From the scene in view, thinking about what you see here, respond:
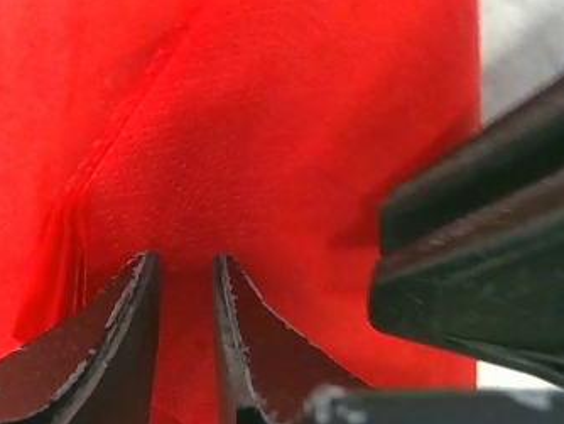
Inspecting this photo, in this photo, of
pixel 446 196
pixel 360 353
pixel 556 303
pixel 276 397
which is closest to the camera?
pixel 276 397

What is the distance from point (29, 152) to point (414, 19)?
0.09 metres

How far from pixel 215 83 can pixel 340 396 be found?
110 millimetres

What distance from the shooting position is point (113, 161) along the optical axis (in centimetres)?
13.7

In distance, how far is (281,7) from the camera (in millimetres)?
137

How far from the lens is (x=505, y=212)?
101 mm

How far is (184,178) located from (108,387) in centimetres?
6.7

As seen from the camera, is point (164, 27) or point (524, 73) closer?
point (164, 27)

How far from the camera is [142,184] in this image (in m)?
0.14

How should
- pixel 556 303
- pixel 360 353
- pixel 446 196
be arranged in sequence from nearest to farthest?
pixel 556 303, pixel 446 196, pixel 360 353

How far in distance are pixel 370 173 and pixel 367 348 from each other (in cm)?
4.1

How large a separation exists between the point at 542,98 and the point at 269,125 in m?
0.05

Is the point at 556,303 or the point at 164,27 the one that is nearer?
the point at 556,303

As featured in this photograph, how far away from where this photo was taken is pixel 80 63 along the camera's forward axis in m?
0.13

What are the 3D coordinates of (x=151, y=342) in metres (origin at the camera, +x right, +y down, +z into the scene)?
(-0.025, 0.025, 0.128)

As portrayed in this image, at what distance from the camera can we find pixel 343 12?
5.51 inches

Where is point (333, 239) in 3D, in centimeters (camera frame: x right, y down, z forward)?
(1.1, 0.6, 15.0)

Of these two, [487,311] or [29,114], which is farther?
[29,114]

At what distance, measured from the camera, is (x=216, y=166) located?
0.463 ft

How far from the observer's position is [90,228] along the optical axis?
0.453 ft

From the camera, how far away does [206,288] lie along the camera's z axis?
14.8cm

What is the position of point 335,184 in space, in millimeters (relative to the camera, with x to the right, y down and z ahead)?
(11, -6, 148)
